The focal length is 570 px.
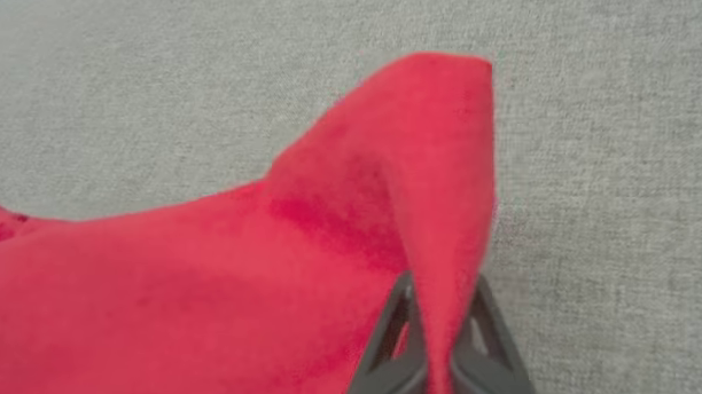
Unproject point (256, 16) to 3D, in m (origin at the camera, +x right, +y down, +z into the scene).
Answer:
(-0.045, -0.088, 0.291)

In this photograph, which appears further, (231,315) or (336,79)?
(336,79)

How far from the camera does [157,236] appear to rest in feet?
0.57

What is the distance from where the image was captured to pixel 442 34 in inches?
8.68

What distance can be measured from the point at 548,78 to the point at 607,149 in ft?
0.12

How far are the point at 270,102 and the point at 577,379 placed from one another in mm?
164

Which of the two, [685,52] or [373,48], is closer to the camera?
[685,52]

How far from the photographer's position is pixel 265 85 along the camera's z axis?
0.819ft

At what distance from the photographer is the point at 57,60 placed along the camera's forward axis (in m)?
0.36

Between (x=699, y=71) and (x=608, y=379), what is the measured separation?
0.326 feet

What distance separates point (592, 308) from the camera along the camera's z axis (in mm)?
133

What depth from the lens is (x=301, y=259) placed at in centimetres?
15.0

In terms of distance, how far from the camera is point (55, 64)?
1.178 feet

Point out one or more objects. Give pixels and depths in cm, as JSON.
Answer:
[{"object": "folded red garment", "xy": [121, 380], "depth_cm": 15.9}]

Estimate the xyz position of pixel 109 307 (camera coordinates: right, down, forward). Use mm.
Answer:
(-69, 32, 171)

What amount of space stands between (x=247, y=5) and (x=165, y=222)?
0.16 meters

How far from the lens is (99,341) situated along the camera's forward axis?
16.7 cm

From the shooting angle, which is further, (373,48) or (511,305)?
(373,48)
